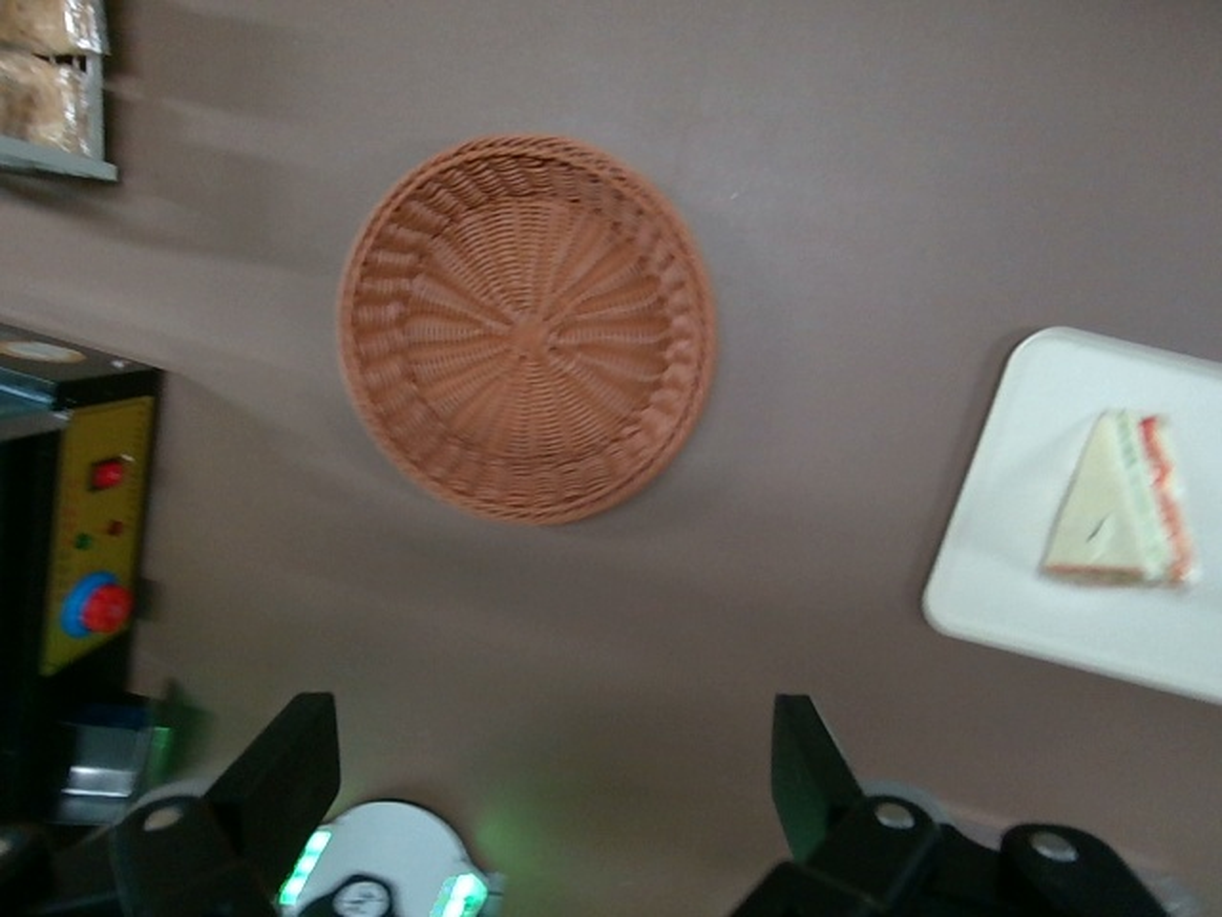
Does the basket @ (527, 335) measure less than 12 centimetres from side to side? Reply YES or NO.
NO

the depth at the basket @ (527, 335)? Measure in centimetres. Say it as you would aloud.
sixty-one centimetres

